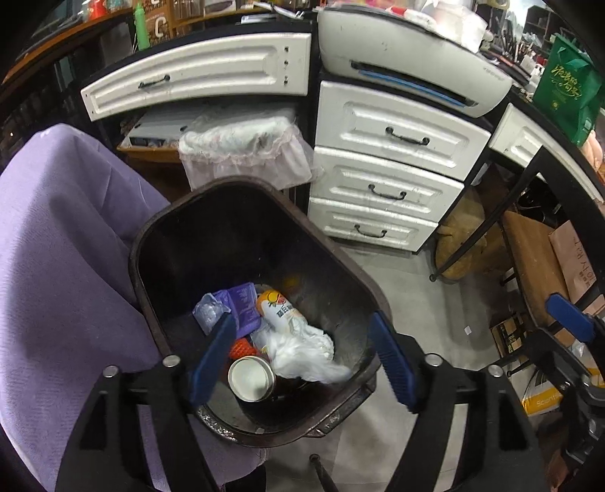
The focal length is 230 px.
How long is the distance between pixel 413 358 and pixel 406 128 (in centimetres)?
52.5

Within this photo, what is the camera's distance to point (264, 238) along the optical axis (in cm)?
37.6

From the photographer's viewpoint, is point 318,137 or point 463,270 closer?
point 318,137

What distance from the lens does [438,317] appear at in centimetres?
74.8

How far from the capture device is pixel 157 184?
757 millimetres

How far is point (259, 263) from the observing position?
1.485 ft

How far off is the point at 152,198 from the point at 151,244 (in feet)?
0.286

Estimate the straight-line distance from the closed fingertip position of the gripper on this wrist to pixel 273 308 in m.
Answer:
0.337

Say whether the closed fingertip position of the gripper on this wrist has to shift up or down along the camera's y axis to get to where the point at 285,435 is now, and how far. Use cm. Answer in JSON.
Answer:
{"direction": "down", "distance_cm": 11.4}

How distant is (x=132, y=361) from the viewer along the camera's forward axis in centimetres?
11.7

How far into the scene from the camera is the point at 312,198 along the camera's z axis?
2.234 feet

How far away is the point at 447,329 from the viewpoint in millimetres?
723

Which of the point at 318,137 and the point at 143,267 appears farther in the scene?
the point at 318,137

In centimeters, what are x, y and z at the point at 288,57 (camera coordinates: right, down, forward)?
(-3.1, -39.4, 34.3)

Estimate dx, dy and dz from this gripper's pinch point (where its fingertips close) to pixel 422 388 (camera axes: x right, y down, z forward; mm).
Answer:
(43, 13, -66)

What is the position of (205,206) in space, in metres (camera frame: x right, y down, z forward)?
(-0.137, -0.066, 0.301)

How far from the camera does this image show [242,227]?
36.0cm

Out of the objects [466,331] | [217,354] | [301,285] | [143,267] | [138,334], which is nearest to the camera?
[217,354]

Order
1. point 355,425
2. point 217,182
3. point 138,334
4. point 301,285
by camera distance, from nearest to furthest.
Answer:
point 138,334 < point 217,182 < point 301,285 < point 355,425

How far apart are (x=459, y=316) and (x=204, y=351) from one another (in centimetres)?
96.5

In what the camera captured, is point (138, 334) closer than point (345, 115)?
Yes

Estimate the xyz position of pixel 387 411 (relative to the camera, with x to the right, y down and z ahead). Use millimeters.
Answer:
(266, 503, 580)

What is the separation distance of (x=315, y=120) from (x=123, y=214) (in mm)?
448

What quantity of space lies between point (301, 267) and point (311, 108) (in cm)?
37.4

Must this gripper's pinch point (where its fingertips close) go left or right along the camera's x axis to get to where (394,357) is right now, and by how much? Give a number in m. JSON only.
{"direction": "right", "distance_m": 0.038}

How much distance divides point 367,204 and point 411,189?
0.143 metres

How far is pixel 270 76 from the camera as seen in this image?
38.5cm
